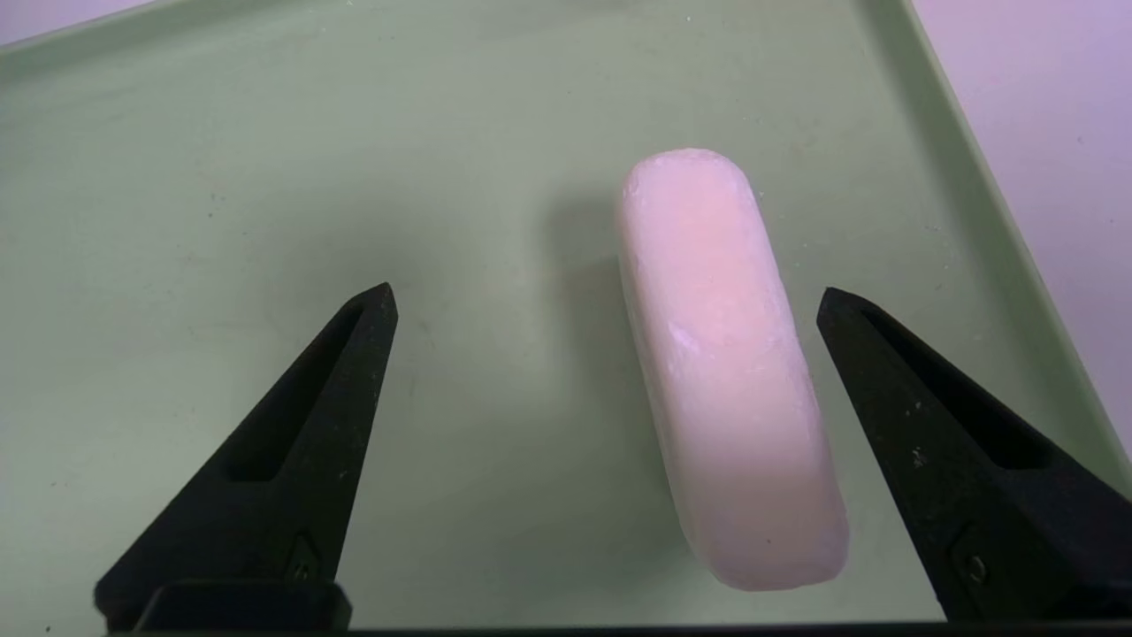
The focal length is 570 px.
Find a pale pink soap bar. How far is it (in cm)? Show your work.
Location: (724, 355)
Opposite edges: (670, 151), (780, 590)
Size in pixels = √((780 − 670)² + (590 − 151)²) = 453 px
Physical size ≈ 8.6 cm
Distance = focal length × physical size / size in pixels = 570 × 8.6 / 453 = 10.8 cm
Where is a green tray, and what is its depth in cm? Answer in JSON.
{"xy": [266, 178], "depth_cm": 18.4}
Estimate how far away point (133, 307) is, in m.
0.178
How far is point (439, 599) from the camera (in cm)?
15.6
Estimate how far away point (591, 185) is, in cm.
17.7
